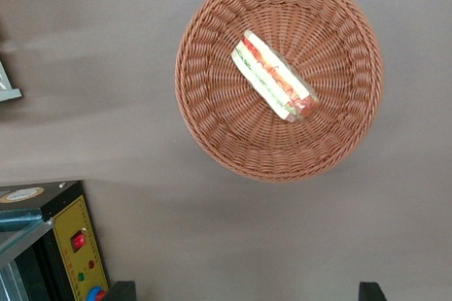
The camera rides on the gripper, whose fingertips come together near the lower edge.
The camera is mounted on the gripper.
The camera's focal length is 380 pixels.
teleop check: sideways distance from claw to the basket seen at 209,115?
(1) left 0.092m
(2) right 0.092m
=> 1
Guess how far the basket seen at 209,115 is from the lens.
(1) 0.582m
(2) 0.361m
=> 1
